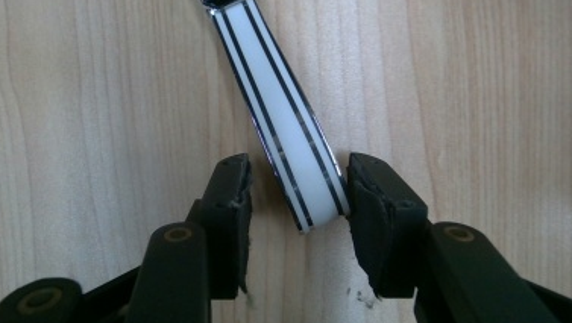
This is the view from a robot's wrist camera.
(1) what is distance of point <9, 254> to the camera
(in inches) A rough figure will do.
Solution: 4 inches.
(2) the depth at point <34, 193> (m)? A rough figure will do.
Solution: 0.10 metres.
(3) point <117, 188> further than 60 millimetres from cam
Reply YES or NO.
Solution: YES.
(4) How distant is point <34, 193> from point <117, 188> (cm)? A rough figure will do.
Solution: 3 centimetres.
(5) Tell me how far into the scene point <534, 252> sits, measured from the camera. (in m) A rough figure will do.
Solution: 0.12 metres.
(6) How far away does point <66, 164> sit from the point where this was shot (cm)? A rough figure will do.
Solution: 10 centimetres.
